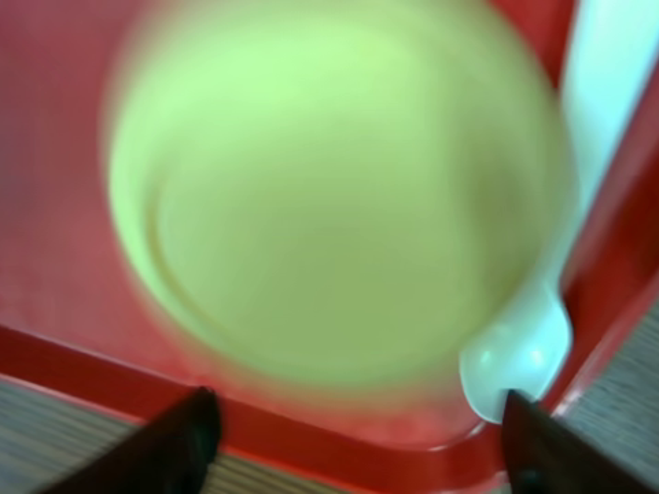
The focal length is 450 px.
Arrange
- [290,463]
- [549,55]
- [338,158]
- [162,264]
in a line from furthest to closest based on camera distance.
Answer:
[290,463] → [162,264] → [338,158] → [549,55]

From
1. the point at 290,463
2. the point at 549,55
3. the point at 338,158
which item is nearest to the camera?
the point at 549,55

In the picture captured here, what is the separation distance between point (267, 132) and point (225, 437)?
129 millimetres

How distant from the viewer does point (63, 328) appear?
19.2 centimetres

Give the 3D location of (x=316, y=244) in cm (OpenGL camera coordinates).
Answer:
(-0.4, 0.1, -14.8)

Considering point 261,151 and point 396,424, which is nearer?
point 261,151

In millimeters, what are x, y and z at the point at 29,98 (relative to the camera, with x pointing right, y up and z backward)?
(-95, 47, -146)

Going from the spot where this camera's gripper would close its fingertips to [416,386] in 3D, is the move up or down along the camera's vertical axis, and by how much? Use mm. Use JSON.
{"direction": "down", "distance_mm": 20}

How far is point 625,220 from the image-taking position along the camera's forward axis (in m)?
0.127

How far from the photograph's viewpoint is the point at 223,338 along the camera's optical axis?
17.7 centimetres

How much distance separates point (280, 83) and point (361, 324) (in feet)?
0.280

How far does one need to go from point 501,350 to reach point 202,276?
0.108 meters

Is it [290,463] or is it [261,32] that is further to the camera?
[290,463]

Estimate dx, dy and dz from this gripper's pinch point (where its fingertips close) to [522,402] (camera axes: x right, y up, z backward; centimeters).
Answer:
(3.1, 0.6, 1.4)

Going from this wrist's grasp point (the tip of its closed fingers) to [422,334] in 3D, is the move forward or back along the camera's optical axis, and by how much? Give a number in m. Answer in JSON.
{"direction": "forward", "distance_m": 0.063}

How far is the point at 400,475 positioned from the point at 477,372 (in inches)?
2.77

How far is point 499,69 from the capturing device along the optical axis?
11.5 centimetres

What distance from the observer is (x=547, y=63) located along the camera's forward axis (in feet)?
0.373

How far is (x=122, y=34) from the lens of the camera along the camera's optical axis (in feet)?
0.431

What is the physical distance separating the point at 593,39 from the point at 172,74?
11.6cm

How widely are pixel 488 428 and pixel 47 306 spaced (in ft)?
0.612

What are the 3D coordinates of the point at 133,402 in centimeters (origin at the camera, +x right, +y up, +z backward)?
(-8.1, -6.5, -19.0)

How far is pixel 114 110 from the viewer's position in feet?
0.468

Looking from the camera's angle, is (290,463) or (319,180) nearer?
(319,180)

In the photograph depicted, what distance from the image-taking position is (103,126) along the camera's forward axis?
0.479 feet

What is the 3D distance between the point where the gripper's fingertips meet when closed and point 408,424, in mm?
100

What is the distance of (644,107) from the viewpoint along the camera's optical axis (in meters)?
0.114
